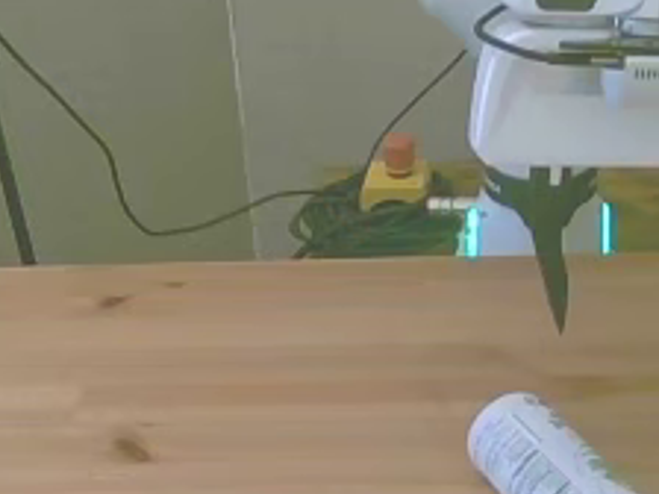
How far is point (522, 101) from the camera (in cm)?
61.6
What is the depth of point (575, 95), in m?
0.615
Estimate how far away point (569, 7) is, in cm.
58.4
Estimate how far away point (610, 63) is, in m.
0.611
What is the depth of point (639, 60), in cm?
60.9
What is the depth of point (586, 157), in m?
0.628
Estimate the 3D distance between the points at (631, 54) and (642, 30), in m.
0.013
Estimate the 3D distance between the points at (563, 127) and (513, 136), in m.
0.027
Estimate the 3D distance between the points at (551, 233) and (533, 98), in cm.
7.9
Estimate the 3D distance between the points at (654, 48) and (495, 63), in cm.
8.2
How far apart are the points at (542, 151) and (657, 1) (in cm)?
9.7
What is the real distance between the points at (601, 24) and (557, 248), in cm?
12.8
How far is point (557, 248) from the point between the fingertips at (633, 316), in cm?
6.8
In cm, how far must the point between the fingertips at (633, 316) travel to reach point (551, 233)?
7.7
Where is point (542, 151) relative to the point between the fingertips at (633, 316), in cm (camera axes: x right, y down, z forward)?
-6.2, -8.8, -5.6
